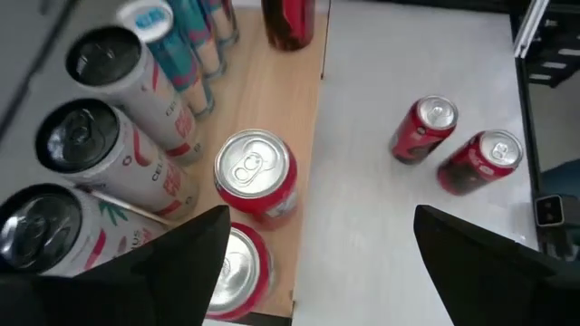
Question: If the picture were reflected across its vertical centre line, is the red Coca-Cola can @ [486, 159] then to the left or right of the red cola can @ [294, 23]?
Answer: left

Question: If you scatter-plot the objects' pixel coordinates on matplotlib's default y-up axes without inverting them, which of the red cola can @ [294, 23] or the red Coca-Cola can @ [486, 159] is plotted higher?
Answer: the red Coca-Cola can

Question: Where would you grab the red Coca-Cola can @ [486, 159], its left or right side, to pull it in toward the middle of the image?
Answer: left

